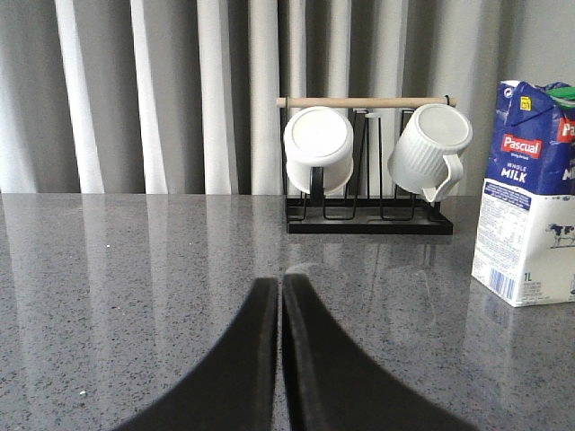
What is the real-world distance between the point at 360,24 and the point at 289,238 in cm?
38.3

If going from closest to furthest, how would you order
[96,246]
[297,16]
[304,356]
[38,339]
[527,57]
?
[304,356]
[38,339]
[96,246]
[297,16]
[527,57]

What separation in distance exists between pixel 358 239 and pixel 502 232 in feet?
0.632

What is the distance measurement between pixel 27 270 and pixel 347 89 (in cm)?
51.4

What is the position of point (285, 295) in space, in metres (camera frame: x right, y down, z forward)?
(-0.001, 0.024, 0.105)

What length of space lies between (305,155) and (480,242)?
214 mm

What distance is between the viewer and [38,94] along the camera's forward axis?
77.1 cm

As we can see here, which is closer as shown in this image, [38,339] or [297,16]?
[38,339]

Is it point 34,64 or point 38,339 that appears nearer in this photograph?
point 38,339

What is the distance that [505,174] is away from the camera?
16.39 inches

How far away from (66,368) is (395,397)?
1.078 ft

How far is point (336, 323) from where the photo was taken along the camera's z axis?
88mm

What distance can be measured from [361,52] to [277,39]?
14.3cm

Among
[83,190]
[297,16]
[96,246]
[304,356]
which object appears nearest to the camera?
[304,356]

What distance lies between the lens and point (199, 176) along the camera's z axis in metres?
0.814

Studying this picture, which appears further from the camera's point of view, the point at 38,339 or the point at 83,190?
the point at 83,190

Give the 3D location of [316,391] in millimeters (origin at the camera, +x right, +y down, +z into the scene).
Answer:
(4, 29, 67)

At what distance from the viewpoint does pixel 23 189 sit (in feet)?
2.625

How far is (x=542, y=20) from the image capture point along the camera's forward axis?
0.712 m

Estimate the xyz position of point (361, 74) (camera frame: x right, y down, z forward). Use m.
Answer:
(0.124, -0.204, 0.742)

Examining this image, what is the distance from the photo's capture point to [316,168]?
1.755 feet

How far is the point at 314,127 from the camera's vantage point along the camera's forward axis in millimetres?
544

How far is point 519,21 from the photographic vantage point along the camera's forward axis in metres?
0.729
